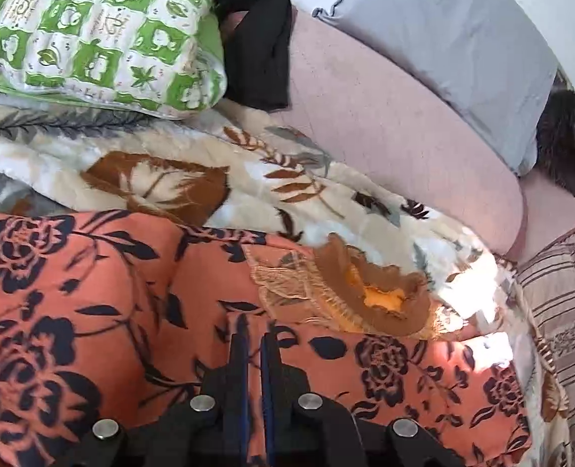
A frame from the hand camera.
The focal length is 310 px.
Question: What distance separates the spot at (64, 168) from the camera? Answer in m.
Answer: Around 0.187 m

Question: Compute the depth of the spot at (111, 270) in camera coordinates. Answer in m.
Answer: Around 0.141 m

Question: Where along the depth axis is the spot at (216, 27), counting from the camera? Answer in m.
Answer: Around 0.344 m

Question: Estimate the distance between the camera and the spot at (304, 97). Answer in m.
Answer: Around 0.384 m

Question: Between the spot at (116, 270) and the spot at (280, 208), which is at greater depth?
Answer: The spot at (280, 208)

